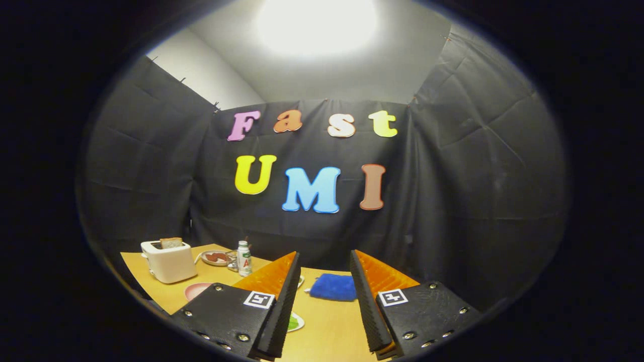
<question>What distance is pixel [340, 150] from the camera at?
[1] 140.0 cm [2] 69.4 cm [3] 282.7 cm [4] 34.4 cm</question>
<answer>2</answer>
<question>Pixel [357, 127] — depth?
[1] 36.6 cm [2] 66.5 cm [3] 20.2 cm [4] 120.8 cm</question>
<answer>2</answer>
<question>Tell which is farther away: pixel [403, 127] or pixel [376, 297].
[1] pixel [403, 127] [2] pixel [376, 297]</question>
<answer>1</answer>
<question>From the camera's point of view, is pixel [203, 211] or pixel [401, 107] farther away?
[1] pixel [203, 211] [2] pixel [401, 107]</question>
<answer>1</answer>
